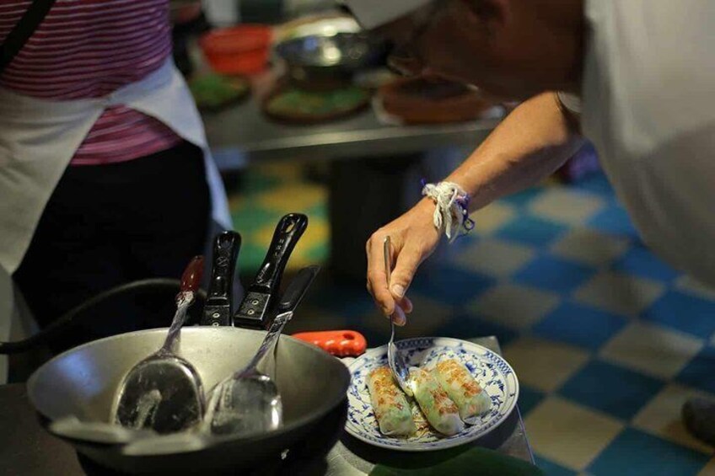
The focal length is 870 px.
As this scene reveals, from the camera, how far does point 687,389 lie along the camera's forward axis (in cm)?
215

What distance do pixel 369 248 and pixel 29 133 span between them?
67 cm

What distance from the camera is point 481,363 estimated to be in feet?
3.62

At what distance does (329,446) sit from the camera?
33.4 inches

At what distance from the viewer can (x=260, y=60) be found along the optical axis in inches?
102

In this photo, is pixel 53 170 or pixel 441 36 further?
pixel 53 170

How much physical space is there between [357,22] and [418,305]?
1.90 m

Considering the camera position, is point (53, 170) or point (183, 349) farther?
point (53, 170)

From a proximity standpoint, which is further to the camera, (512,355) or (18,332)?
(512,355)

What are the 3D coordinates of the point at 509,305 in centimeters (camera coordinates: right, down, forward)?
(45, 20, 258)

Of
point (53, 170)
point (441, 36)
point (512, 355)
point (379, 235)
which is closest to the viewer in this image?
point (441, 36)

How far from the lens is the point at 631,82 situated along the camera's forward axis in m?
0.69

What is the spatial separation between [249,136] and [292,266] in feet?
2.53

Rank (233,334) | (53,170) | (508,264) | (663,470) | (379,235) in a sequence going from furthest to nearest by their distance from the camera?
1. (508,264)
2. (663,470)
3. (53,170)
4. (379,235)
5. (233,334)

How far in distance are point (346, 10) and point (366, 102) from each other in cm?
147

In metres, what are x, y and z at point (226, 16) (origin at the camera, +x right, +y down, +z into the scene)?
(-0.58, -0.98, 3.82)

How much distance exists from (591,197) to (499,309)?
2.71 feet

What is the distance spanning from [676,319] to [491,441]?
64.4 inches

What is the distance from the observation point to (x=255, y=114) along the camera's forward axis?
233cm

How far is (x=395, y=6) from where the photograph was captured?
2.38 feet

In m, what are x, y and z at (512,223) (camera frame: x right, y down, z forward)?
(0.54, -0.05, 3.04)

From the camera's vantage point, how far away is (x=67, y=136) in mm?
1474

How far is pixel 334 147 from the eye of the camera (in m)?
2.14
